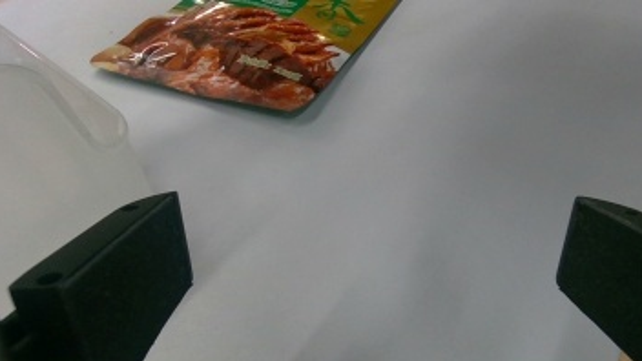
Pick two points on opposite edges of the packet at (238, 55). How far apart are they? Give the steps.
Real size ≈ 17.3 cm
Edges: (95, 55), (351, 55)
Size in the image = 351 - 95 = 256 px
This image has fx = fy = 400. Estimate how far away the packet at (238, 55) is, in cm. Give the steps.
Distance from the camera = focal length · real size / size in the image = 400 · 17.3 / 256 = 27.0 cm
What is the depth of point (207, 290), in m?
0.16
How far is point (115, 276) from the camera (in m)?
0.07
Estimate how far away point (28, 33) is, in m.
0.30
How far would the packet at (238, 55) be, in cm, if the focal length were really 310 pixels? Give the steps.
Distance from the camera = focal length · real size / size in the image = 310 · 17.3 / 256 = 20.9 cm
